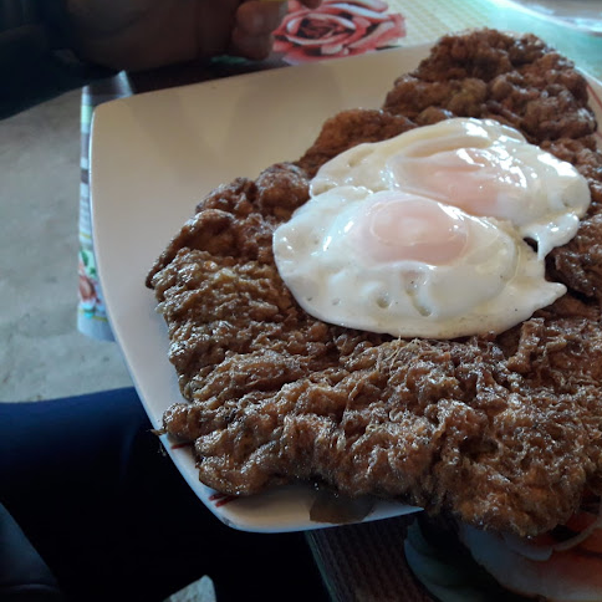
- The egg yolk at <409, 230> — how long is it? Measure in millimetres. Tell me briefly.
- 47 mm.
